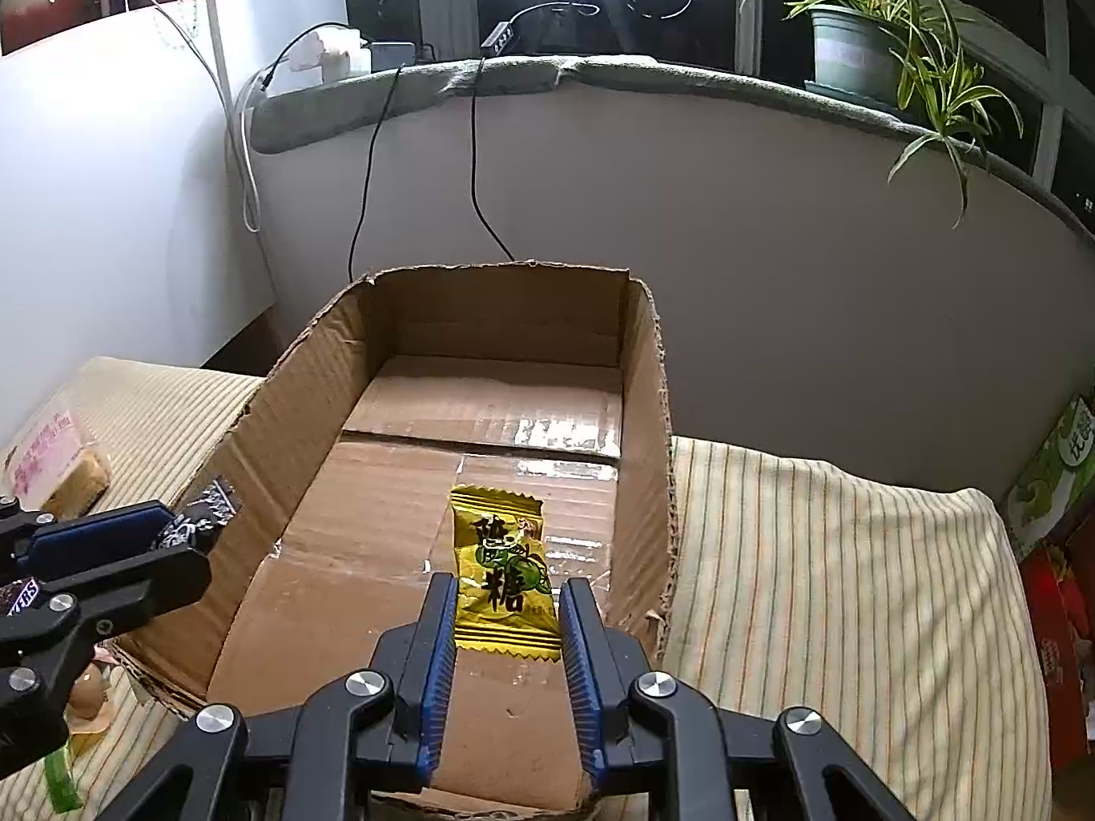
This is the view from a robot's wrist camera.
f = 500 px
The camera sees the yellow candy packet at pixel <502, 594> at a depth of 12cm.
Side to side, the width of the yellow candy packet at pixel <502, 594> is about 2cm.
